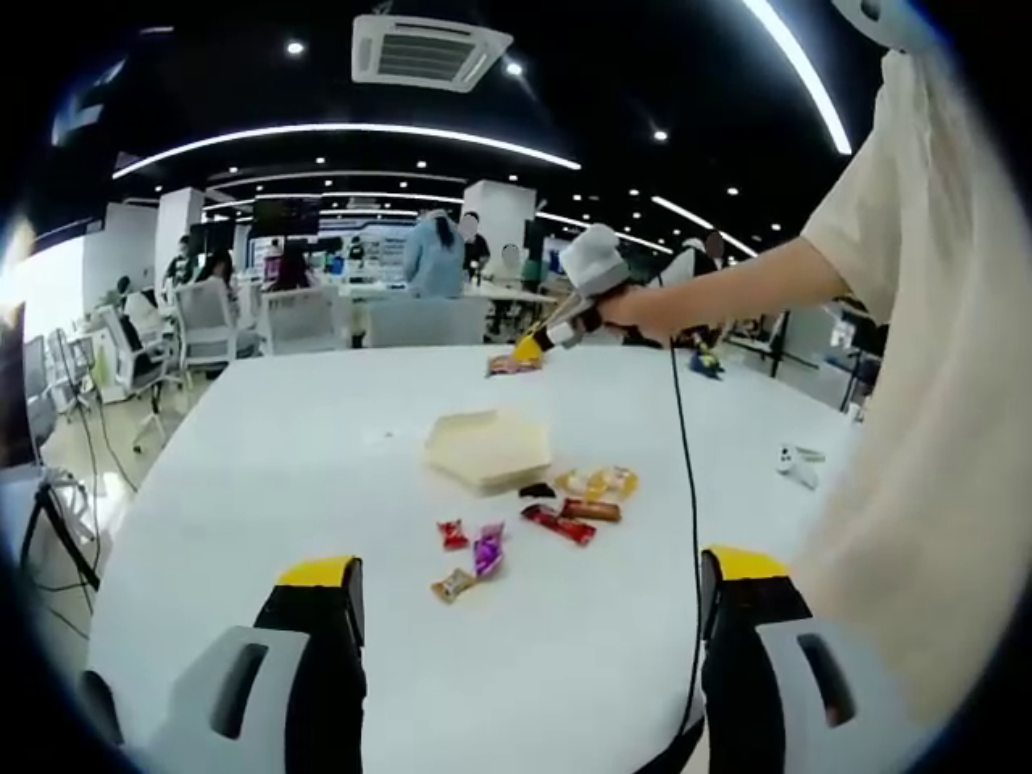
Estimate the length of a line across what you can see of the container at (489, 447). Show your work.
Actual size ≈ 20.3 cm
Edge pixels: (427, 460), (550, 444)
Size in the image = √((550 − 427)² + (460 − 444)²) = 124 px
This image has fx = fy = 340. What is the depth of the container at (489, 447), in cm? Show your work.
Depth = focal length × actual size ÷ size in the image = 340 × 20.3 ÷ 124 = 55.7 cm
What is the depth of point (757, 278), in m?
0.278
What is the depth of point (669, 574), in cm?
35.0
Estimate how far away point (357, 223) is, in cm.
536.0
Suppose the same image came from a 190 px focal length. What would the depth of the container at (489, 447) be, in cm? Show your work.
Depth = focal length × actual size ÷ size in the image = 190 × 20.3 ÷ 124 = 31.1 cm
